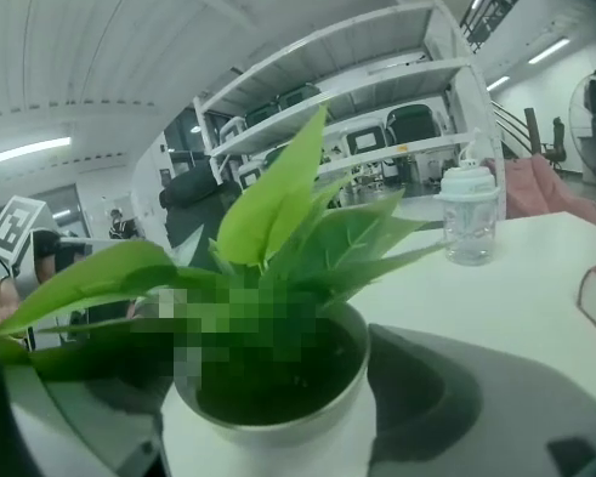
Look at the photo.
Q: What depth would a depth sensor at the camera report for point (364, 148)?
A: about 1.09 meters
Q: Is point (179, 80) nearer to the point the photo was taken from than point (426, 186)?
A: yes
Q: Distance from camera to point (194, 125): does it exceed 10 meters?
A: no
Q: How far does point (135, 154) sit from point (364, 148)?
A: about 4.38 meters
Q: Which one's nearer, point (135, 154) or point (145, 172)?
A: point (135, 154)
